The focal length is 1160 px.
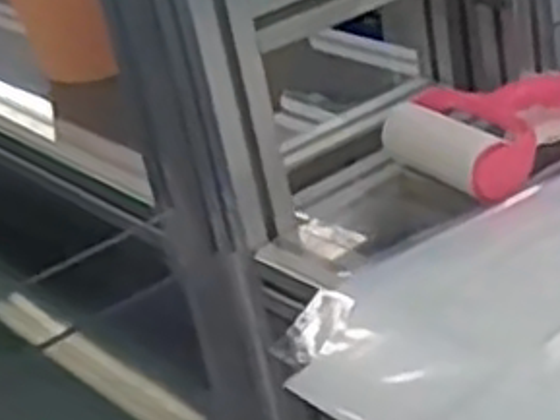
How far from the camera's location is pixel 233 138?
0.71m

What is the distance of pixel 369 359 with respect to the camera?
0.63 metres

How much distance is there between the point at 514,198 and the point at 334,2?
166 mm

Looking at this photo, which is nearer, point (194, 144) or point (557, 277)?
point (557, 277)

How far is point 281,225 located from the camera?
2.472ft

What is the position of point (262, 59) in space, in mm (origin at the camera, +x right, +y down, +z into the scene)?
(-10, -92, 717)

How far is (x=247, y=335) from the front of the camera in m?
0.80

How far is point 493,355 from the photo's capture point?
23.19 inches

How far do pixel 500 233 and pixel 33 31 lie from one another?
1.801ft

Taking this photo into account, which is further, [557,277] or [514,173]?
[514,173]

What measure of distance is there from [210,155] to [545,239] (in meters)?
0.21

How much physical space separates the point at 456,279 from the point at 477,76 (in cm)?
28.6

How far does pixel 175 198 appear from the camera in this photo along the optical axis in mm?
798

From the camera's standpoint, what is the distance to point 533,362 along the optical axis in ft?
1.88

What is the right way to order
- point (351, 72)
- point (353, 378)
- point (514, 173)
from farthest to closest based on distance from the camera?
point (351, 72) → point (514, 173) → point (353, 378)

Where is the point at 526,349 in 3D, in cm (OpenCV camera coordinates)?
(12.6, 7.2, 58.4)

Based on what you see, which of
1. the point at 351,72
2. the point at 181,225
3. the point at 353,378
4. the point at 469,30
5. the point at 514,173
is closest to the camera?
the point at 353,378

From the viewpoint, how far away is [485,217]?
0.71 metres

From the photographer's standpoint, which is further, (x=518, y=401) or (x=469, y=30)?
(x=469, y=30)

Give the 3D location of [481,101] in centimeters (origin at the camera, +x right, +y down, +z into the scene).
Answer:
(13.8, -7.5, 78.8)

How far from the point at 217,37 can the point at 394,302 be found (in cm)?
18.5

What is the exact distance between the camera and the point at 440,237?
0.70 meters

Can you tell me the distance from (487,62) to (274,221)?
234 mm
